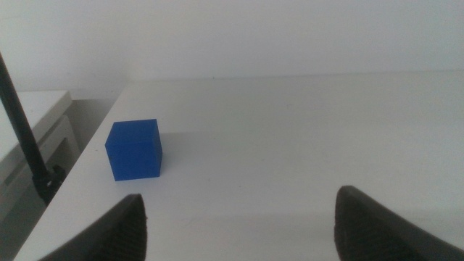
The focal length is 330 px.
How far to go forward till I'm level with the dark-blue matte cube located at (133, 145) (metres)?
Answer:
approximately 0.232 metres
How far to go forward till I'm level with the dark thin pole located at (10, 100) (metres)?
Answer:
approximately 0.314 metres
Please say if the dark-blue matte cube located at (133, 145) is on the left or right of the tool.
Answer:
left
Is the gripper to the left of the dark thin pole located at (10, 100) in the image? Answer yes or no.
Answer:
no
